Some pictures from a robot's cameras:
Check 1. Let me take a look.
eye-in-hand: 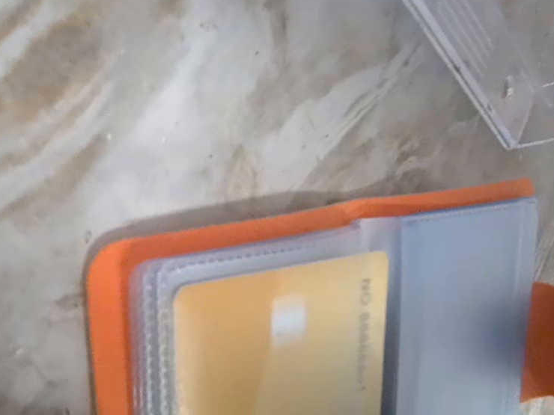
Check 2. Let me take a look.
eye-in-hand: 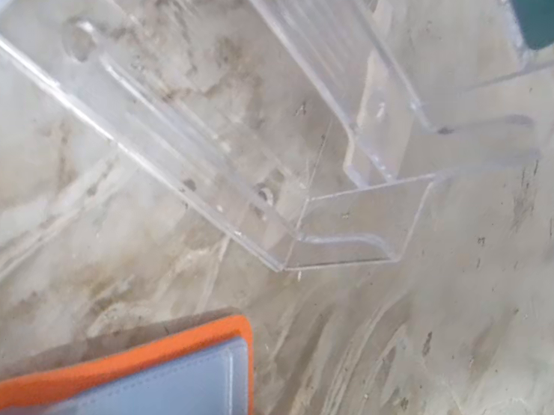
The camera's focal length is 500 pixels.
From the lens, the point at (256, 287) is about 14.2cm away.
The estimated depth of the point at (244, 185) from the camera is 13.5cm.
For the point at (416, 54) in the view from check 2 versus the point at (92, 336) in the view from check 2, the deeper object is the point at (416, 54) in the view from check 2.
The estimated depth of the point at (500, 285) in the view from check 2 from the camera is 29.4cm.
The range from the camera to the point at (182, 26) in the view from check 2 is 11.8cm.
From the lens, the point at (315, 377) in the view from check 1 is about 11.3cm away.
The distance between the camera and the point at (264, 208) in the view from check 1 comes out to 12.2cm.
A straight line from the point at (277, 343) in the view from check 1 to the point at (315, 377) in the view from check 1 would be 1.4cm long.
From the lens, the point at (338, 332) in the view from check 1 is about 11.6cm away.
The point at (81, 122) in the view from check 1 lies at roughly 8.6cm from the camera.
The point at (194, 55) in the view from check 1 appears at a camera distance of 10.5cm.
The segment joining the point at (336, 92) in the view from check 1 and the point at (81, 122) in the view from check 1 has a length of 7.0cm.
